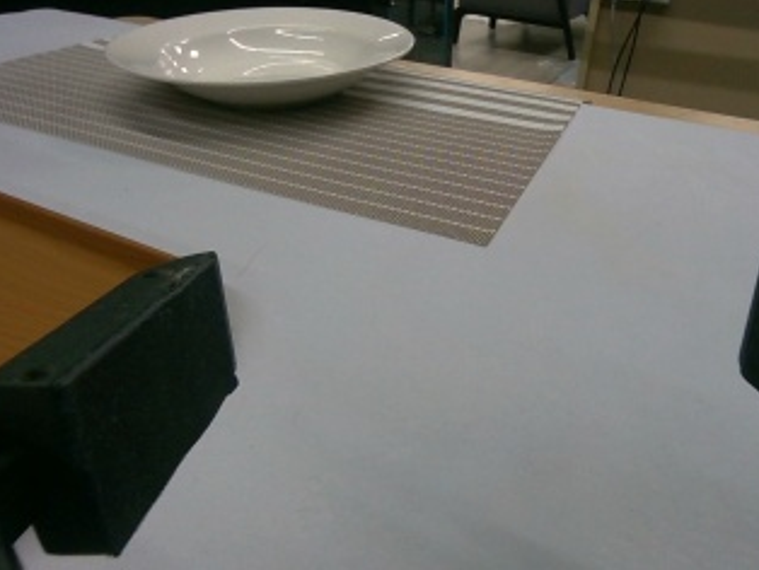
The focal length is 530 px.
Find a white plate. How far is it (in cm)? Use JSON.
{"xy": [252, 56], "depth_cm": 43.2}
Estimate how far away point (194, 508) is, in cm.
13.9
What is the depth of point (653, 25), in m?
1.21
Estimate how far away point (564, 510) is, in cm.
14.1
